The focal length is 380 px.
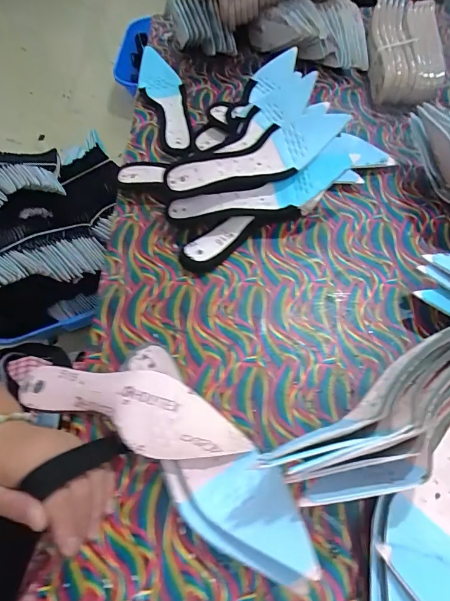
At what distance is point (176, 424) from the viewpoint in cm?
33.4

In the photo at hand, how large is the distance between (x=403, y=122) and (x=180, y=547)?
632mm

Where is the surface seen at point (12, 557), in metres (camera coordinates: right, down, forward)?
(-0.222, 0.268, 0.395)

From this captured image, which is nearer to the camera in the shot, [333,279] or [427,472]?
[427,472]

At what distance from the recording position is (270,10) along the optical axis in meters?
0.688

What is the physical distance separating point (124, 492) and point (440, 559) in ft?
0.835

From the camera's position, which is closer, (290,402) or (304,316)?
(290,402)

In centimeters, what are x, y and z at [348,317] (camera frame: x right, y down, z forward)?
(13.5, 1.9, 42.3)

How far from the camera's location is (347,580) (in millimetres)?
301

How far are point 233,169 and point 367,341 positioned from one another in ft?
0.833

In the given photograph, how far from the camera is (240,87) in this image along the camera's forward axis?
679mm

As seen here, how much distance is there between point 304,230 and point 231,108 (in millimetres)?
218

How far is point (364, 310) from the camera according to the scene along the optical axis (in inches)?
16.81

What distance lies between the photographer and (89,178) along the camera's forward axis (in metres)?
1.227

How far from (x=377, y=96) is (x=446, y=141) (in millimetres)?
220

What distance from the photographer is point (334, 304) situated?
1.420 feet

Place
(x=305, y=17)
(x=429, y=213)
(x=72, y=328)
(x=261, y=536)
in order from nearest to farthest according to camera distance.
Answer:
(x=261, y=536), (x=429, y=213), (x=305, y=17), (x=72, y=328)

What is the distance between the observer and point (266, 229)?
49.6cm

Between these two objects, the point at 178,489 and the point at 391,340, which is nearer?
the point at 178,489

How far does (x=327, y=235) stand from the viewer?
1.593ft

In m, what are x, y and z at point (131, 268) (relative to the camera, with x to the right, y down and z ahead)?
(-0.112, -0.038, 0.463)

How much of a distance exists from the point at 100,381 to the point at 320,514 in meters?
0.230

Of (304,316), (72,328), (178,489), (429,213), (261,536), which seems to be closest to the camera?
(261,536)
